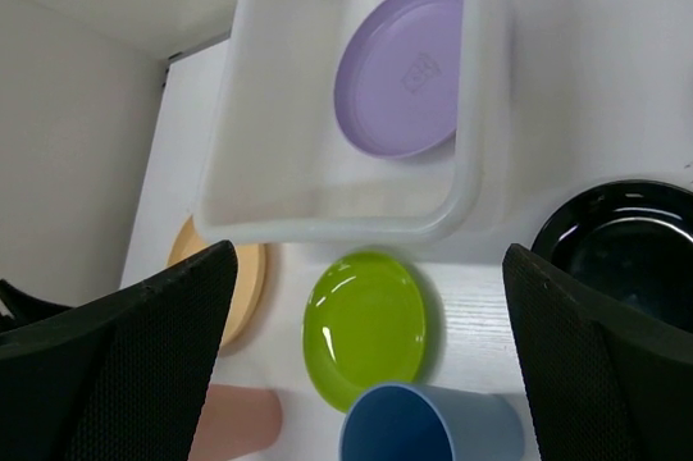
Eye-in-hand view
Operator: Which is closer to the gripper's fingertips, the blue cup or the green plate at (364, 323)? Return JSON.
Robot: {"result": "blue cup"}
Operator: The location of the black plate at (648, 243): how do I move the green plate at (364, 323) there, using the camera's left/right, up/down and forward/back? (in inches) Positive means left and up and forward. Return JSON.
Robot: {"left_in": -8.1, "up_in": 3.6, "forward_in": -5.3}
